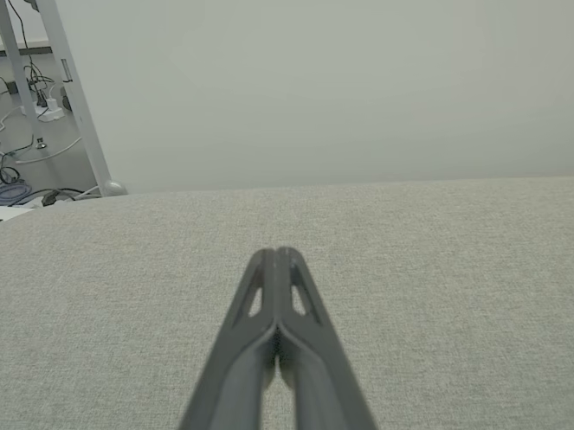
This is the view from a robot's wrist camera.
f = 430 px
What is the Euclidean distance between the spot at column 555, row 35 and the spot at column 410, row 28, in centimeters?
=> 18.9 centimeters.
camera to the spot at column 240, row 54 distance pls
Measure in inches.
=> 23.7 inches.
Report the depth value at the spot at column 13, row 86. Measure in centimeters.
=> 213.0 centimeters.
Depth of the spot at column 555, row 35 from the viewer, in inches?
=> 22.7 inches.
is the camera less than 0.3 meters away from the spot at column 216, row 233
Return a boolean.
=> False
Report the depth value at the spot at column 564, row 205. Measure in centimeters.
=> 40.8 centimeters.
